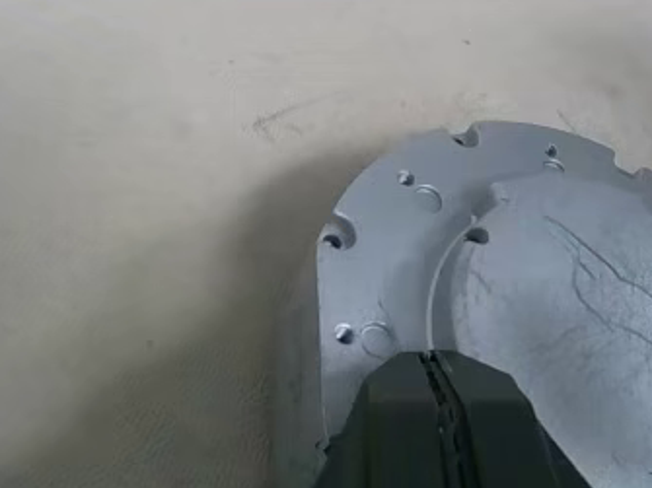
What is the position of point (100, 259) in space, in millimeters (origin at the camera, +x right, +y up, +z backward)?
(-38, -3, -130)

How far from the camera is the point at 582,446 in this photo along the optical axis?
0.10 meters

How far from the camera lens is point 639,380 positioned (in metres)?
0.11

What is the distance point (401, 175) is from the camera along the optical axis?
0.12 metres

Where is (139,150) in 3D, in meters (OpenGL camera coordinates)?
(-0.034, 0.017, -0.144)

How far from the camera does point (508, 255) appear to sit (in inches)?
4.47

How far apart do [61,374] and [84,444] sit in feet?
0.04

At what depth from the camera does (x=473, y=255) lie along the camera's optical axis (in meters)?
0.11

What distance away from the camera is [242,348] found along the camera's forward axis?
0.13 metres

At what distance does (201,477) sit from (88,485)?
0.054ft

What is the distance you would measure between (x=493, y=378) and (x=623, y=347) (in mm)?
36

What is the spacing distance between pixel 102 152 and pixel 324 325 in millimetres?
61

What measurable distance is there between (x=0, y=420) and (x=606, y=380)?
8.8cm

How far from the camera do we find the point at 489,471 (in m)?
0.07

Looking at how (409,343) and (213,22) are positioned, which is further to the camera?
(213,22)

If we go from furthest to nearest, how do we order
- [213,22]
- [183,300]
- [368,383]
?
[213,22], [183,300], [368,383]

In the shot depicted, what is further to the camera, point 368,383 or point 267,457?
point 267,457

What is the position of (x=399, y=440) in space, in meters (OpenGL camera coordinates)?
(0.007, -0.018, -0.069)

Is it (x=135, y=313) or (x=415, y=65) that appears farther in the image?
(x=415, y=65)

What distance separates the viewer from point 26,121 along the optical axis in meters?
0.14

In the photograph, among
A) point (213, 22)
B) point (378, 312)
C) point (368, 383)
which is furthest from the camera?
point (213, 22)

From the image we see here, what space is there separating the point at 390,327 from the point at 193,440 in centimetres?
3.8

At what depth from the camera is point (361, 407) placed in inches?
3.09
